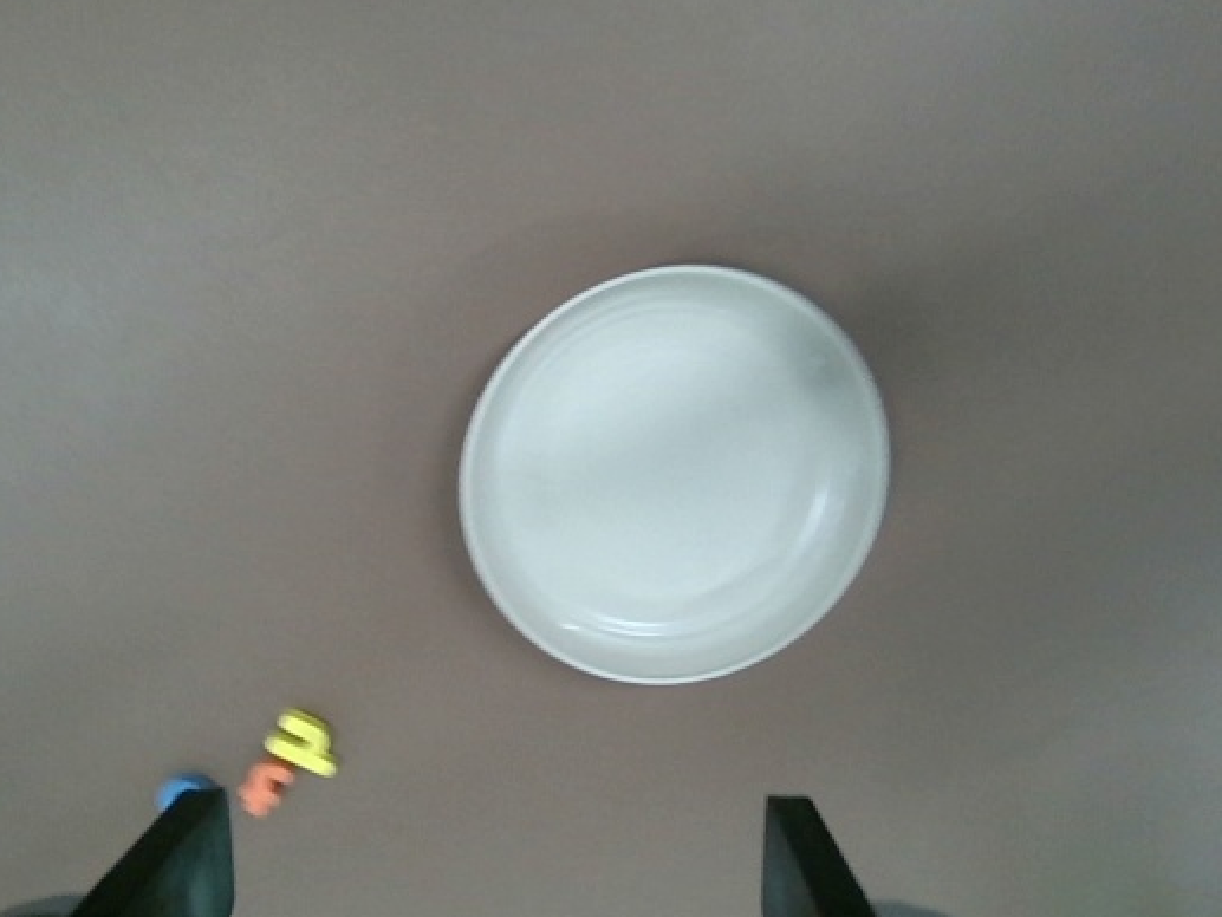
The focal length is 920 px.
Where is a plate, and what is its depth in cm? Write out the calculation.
Position in the image: (679, 457)
Opposite edges: (462, 473), (887, 473)
Span in the image = 887 − 462 = 425 px
Physical span ≈ 19.8 cm
Distance from the camera = focal length × physical span / span in the image = 920 × 19.8 / 425 = 42.9 cm
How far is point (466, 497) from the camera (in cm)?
40.6
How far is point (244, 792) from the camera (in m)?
0.46
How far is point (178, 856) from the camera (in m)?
0.13
